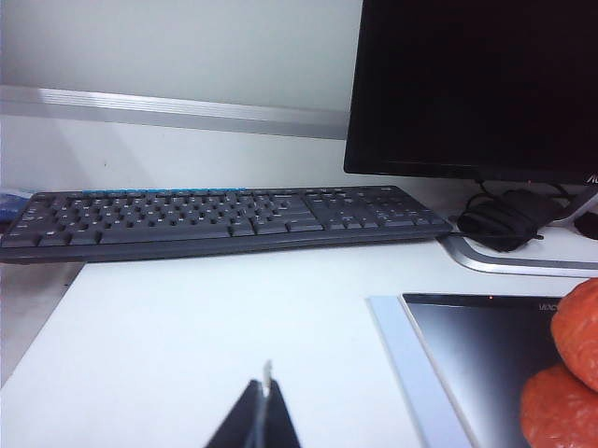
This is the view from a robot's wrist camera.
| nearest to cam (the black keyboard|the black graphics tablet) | the black graphics tablet |
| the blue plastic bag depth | 0.536 metres |
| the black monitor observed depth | 0.402 metres |
